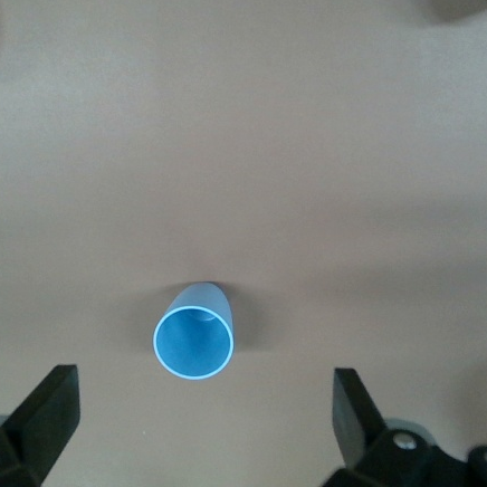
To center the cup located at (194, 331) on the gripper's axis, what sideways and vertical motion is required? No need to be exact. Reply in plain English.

The alignment correction needed for the cup located at (194, 331) in the tool frame is 4 cm left and 11 cm down.

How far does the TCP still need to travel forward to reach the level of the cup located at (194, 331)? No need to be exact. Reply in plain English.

In the pointing direction, the distance still to close between the jaws and the cup located at (194, 331) is 33 cm.

